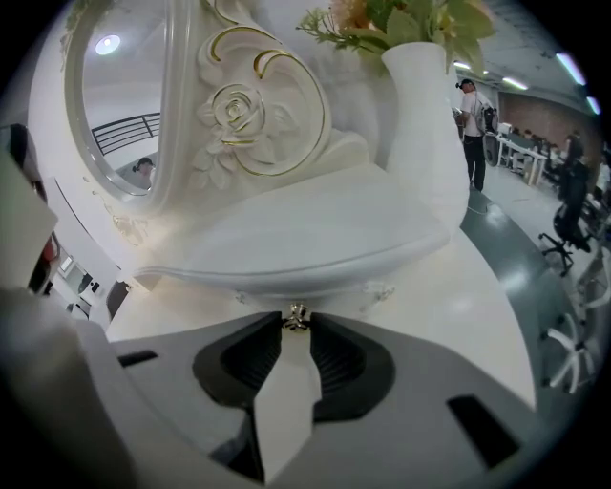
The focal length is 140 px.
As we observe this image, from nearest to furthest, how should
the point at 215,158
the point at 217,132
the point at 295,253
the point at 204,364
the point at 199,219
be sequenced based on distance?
the point at 204,364, the point at 295,253, the point at 217,132, the point at 215,158, the point at 199,219

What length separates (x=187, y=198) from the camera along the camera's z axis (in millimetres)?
198

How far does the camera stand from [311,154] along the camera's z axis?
14.7cm

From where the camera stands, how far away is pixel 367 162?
5.94 inches

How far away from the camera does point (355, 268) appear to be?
0.220 ft

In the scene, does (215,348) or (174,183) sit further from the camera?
(174,183)

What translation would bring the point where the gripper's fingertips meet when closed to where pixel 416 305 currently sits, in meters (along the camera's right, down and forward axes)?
(0.126, 0.012, 0.016)

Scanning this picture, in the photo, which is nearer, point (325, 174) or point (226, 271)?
point (226, 271)

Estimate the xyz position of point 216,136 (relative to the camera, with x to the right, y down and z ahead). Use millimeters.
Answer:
(-100, -124, 129)

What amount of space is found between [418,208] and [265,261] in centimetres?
10.3

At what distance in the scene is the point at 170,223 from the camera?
239 millimetres

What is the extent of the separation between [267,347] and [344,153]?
19.7 centimetres

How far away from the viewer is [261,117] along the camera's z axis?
0.363 feet

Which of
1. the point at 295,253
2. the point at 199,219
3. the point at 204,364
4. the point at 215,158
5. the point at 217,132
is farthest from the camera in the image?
the point at 199,219

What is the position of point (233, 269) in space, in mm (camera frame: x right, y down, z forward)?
(-46, 17, 89)

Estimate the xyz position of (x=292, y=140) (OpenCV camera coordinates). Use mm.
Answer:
(-12, -112, 138)

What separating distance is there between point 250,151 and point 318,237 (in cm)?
13.9

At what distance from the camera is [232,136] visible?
0.401ft

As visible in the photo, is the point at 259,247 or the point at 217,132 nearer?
the point at 259,247

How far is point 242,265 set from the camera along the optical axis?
0.293 ft

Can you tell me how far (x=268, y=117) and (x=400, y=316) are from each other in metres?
0.238

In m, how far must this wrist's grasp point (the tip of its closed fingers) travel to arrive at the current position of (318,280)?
0.052

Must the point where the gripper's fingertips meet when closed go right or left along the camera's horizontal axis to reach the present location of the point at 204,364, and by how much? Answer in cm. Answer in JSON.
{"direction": "left", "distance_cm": 3.3}

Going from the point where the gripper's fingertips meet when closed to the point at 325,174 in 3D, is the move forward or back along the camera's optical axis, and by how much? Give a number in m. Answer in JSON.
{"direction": "forward", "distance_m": 0.058}

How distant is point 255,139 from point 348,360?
0.662 ft

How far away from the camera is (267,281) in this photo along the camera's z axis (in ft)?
0.255

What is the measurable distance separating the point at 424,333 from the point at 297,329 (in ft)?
0.411
